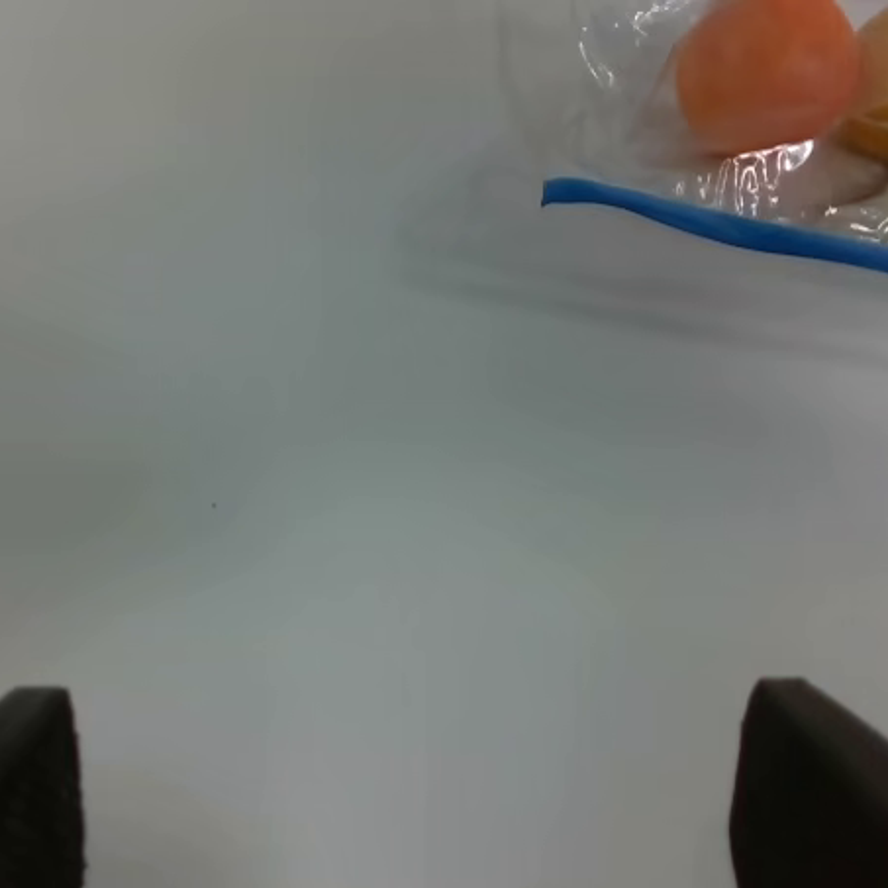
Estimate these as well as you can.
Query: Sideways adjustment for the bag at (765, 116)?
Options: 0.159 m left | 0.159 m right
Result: 0.159 m right
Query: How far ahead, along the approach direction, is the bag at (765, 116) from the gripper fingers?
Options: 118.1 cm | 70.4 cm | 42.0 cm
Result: 42.0 cm
